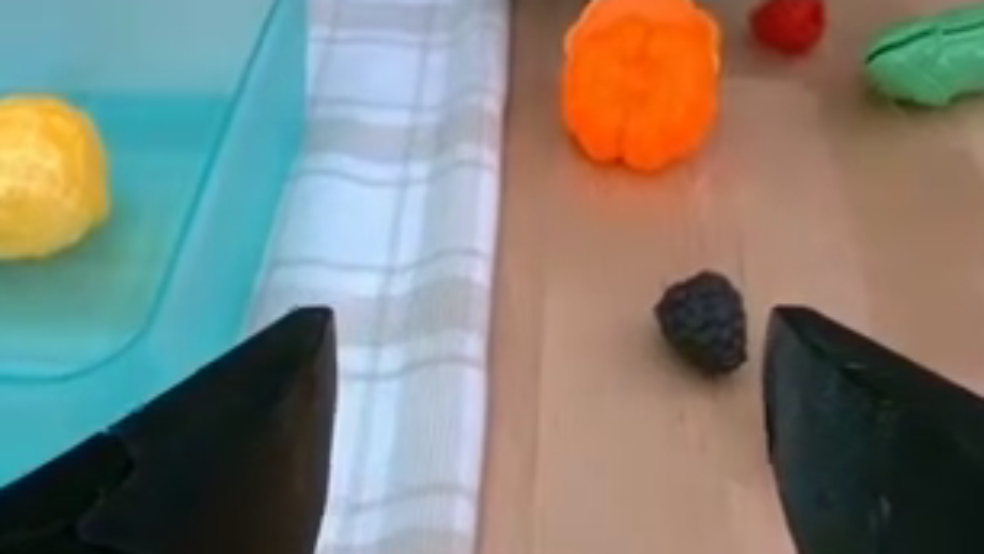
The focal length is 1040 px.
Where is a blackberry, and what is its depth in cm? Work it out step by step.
Pixel: (697, 312)
Endpoints: (700, 273), (700, 369)
Size in pixels = 369 - 273 = 96 px
Actual size ≈ 2.5 cm
Depth = focal length * actual size / size in pixels = 1040 * 2.5 / 96 = 27.1 cm
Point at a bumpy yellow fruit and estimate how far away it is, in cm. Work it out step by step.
Pixel: (8, 164)
Endpoints: (9, 97), (9, 257)
Size in pixels = 257 - 97 = 160 px
Actual size ≈ 4.5 cm
Depth = focal length * actual size / size in pixels = 1040 * 4.5 / 160 = 29.2 cm
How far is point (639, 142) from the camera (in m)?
0.333
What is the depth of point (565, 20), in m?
0.410
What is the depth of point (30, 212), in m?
0.283
